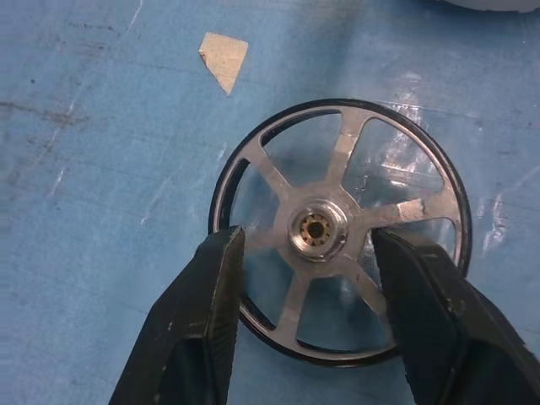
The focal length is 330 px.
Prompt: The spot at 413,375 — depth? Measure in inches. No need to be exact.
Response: The depth is 3 in.

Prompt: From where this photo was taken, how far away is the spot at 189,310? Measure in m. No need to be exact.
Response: The depth is 0.07 m.

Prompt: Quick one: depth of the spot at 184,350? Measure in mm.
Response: Roughly 62 mm.

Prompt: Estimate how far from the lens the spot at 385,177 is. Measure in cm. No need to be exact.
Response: 13 cm, roughly.

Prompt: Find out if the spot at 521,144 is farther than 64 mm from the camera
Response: yes

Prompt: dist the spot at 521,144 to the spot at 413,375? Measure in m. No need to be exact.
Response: About 0.10 m, straight-line.

